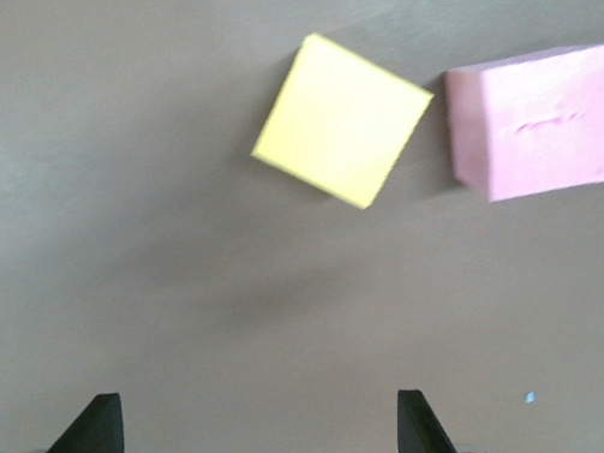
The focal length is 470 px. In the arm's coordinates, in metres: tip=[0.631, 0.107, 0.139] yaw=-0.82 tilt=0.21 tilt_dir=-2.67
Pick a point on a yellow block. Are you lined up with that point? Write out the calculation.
Yellow block: at (342, 120)
Where the gripper would land: (284, 253)
Offset right in the image ≈ 0.032 m
Offset up in the image ≈ 0.088 m
Image right, in the arm's axes = (cos(yaw), sin(yaw)) = (cos(-0.82), sin(-0.82)) = (0.682, -0.731)
Image up, in the arm's axes = (-sin(yaw), cos(yaw)) = (0.731, 0.682)
Move = offset right × image right + offset up × image up = 0.032 × (0.682, -0.731) + 0.088 × (0.731, 0.682) = (0.086, 0.037) m
Target = tip + move = (0.631, 0.107) + (0.086, 0.037) = (0.717, 0.144) m
Length of the move = √(0.086² + 0.037²) = 0.094 m
Lined up (within 0.02 m)? 0.094 ≥ 0.02, so no
